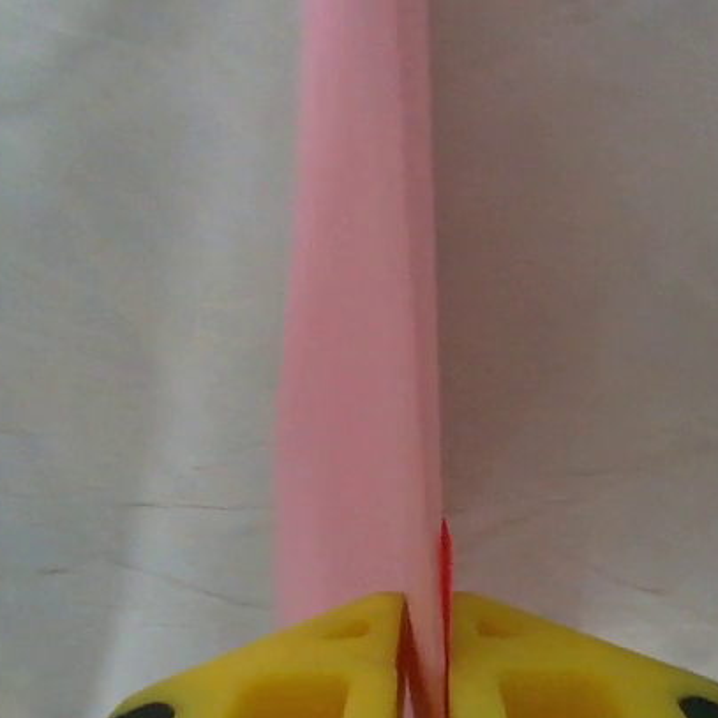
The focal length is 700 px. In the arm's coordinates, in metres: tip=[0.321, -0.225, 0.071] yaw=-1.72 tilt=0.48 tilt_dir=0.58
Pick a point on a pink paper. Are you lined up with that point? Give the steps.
Pink paper: pixel (355, 295)
Going straight down, the gripper lands at: (504, 513)
Gap right in the picture: about -0.032 m
Gap up in the picture: about 0.046 m
Picture right, in the arm's axes = (cos(yaw), sin(yaw)) = (cos(-1.72), sin(-1.72)) = (-0.149, -0.989)
Picture up, in the arm's axes = (-sin(yaw), cos(yaw)) = (0.989, -0.149)
Move = gap right * picture right + gap up * picture up = -0.032 * (-0.149, -0.989) + 0.046 * (0.989, -0.149) = (0.050, 0.025) m
Goal = tip + move = (0.321, -0.225) + (0.050, 0.025) = (0.371, -0.200) m
Length of the move = sqrt(0.050^2 + 0.025^2) = 0.056 m
Lined up (within 0.02 m)? 0.056 >= 0.02, so no
